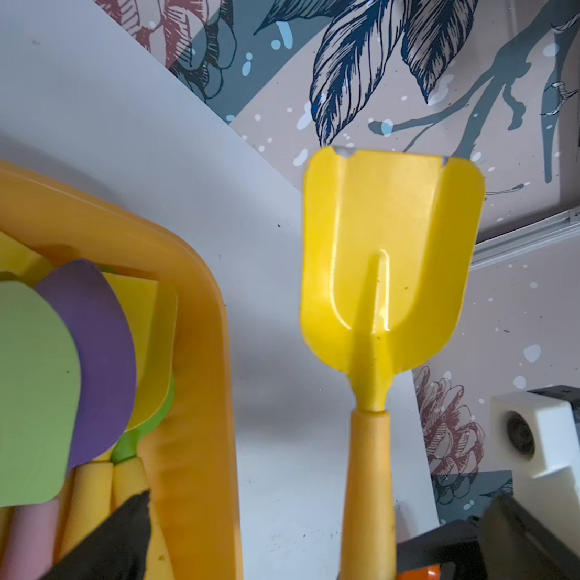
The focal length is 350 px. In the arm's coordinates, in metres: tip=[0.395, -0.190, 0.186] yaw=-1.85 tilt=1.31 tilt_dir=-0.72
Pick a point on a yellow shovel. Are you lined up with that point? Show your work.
Yellow shovel: at (391, 206)
Where the gripper would land if lowered straight down: (38, 530)
Offset right in the picture ≈ 0.020 m
Offset up in the picture ≈ 0.114 m
Picture right, in the arm's axes = (cos(yaw), sin(yaw)) = (cos(-1.85), sin(-1.85)) = (-0.276, -0.961)
Picture up, in the arm's axes = (-sin(yaw), cos(yaw)) = (0.961, -0.276)
Move = offset right × picture right + offset up × picture up = 0.020 × (-0.276, -0.961) + 0.114 × (0.961, -0.276) = (0.104, -0.051) m
Target = tip + move = (0.395, -0.190) + (0.104, -0.051) = (0.499, -0.241) m
Distance to move = √(0.104² + (-0.051)²) = 0.116 m
Lined up (within 0.02 m)? 0.116 ≥ 0.02, so no
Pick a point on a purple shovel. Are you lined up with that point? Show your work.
Purple shovel: at (76, 289)
Where the gripper would land if lowered straight down: (38, 530)
Offset right in the picture ≈ -0.032 m (as if seen from straight overhead; perspective puts the point's pixel right of the landing spot)
Offset up in the picture ≈ 0.103 m
Picture right, in the arm's axes = (cos(yaw), sin(yaw)) = (cos(-1.85), sin(-1.85)) = (-0.276, -0.961)
Picture up, in the arm's axes = (-sin(yaw), cos(yaw)) = (0.961, -0.276)
Move = offset right × picture right + offset up × picture up = -0.032 × (-0.276, -0.961) + 0.103 × (0.961, -0.276) = (0.108, 0.002) m
Target = tip + move = (0.395, -0.190) + (0.108, 0.002) = (0.503, -0.188) m
Distance to move = √(0.108² + 0.002²) = 0.108 m
Lined up (within 0.02 m)? 0.108 ≥ 0.02, so no
